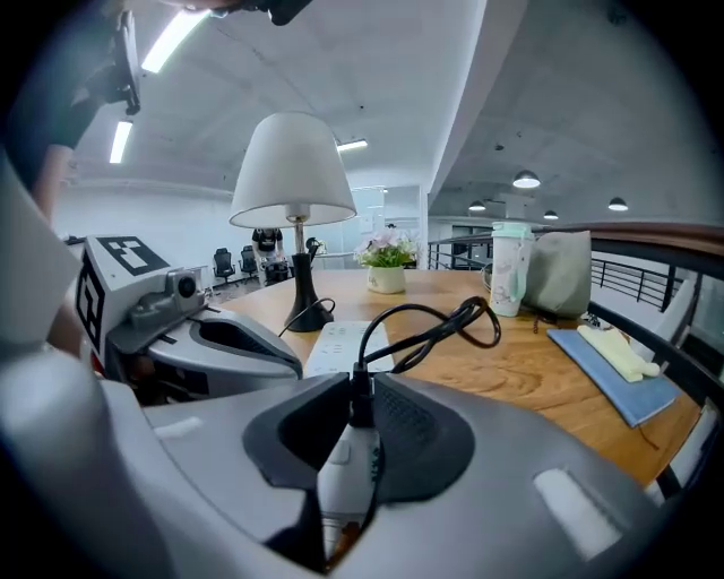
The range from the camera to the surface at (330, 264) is 4.0 m.
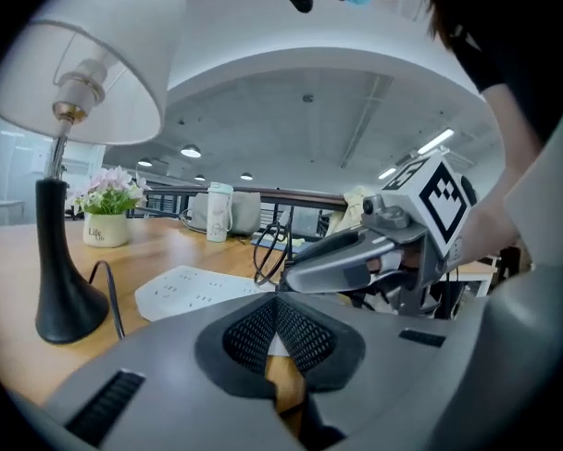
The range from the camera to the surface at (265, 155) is 4.8 m.
